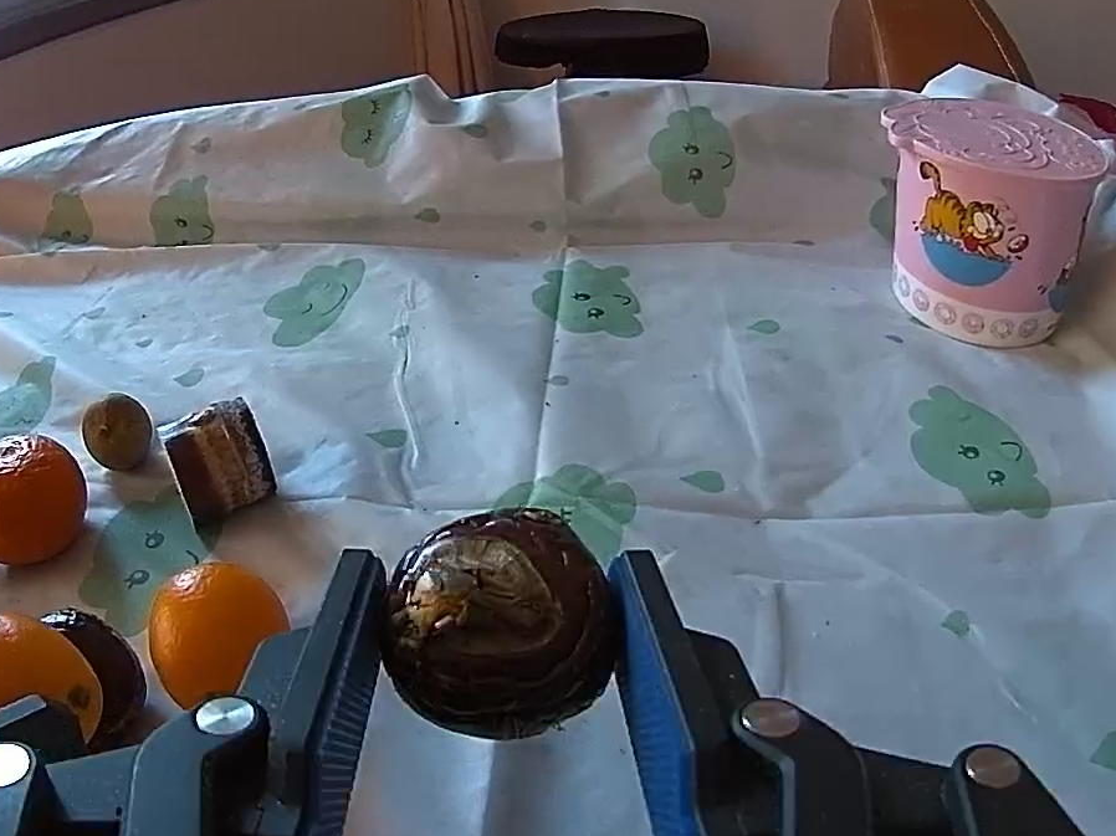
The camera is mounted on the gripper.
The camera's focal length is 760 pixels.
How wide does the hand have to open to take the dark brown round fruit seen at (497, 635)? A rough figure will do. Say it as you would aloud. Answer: Three centimetres
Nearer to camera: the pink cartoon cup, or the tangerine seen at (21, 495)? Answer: The tangerine
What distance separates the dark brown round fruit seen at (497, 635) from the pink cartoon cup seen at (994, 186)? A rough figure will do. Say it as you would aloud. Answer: Twenty-six centimetres
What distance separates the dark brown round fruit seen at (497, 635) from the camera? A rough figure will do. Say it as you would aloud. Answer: Ten centimetres
